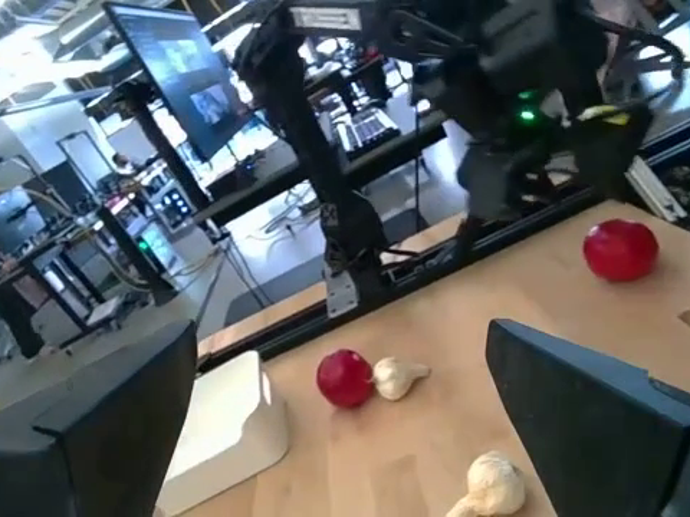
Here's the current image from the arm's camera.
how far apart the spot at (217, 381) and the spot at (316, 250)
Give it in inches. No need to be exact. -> 110 inches.
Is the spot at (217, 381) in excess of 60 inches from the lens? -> Nope.
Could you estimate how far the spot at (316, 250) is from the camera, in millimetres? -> 3417 millimetres.
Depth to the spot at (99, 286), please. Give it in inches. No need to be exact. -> 173 inches.
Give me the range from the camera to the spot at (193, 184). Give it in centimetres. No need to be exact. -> 130 centimetres.
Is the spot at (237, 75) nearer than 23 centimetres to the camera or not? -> Nope.
